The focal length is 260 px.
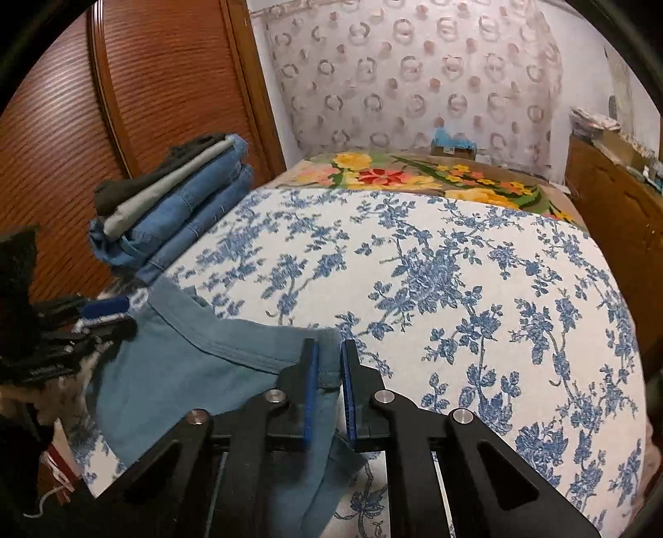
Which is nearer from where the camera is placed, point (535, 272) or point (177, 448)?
point (177, 448)

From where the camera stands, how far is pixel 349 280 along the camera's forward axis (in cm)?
22.5

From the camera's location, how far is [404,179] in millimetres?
997

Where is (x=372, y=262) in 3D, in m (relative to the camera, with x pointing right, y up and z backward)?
(0.037, 0.020, -0.237)

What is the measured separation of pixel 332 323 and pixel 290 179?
3.617 ft

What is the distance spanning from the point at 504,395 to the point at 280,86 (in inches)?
94.71

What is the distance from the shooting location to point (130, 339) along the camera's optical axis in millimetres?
188

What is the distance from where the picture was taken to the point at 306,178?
1.12 meters

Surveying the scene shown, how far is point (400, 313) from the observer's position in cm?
19.0

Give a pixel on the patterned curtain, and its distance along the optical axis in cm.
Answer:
(414, 75), 129.0 cm

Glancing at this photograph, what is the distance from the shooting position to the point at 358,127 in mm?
1751

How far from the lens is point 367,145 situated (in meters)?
1.83

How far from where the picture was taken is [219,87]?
2.728 ft

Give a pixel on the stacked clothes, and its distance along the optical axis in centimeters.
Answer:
(174, 207), 28.7 centimeters

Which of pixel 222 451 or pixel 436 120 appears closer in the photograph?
pixel 222 451

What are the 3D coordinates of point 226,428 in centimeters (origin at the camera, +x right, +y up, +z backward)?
(-3.2, -4.4, -6.5)

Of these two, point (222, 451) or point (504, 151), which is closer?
point (222, 451)

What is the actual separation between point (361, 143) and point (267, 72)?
1074mm

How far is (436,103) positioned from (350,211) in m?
1.75
